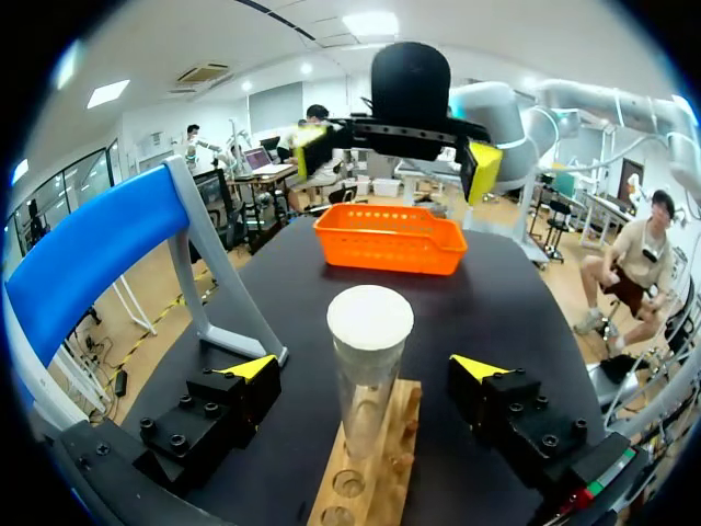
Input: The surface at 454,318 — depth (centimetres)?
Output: 35
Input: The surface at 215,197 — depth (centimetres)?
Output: 114
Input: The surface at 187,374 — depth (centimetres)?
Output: 25
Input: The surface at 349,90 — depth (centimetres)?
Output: 392
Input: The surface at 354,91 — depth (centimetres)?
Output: 391
